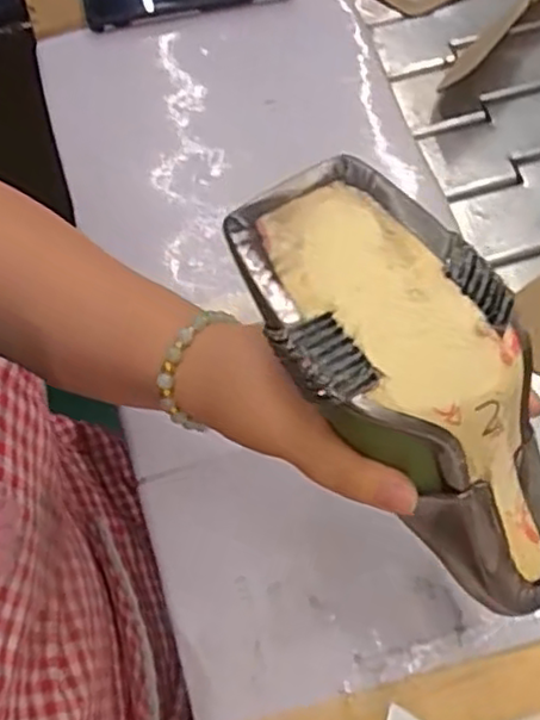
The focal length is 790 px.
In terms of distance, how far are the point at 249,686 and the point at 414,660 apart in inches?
3.44

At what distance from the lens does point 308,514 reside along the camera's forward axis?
0.457 meters

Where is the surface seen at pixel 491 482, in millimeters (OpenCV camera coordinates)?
(90, 50, 317)

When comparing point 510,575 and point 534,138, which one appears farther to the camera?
point 534,138

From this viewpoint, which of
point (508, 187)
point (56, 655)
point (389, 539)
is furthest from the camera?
point (508, 187)

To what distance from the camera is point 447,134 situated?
616 mm

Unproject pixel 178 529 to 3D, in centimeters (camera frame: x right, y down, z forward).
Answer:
(-5.3, 9.9, 46.6)

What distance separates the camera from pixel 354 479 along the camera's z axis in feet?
1.024

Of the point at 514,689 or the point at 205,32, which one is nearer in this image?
the point at 514,689

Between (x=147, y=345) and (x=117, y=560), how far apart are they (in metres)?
0.194

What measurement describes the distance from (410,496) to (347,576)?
146 mm

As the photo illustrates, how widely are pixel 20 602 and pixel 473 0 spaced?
608 millimetres

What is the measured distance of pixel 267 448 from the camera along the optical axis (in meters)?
0.332

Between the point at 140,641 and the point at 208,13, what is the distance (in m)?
0.458

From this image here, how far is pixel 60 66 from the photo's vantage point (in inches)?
25.13

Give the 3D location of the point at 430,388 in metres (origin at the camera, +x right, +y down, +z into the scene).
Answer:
(0.057, 0.010, 0.276)

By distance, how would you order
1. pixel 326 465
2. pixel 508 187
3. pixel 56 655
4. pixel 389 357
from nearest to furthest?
1. pixel 389 357
2. pixel 326 465
3. pixel 56 655
4. pixel 508 187

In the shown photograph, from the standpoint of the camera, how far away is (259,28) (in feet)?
2.004

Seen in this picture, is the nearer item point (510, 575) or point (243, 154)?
point (510, 575)

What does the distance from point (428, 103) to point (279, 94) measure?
122 millimetres

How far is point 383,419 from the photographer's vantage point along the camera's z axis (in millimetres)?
276

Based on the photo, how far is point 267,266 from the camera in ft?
0.904

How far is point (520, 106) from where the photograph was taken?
0.622m
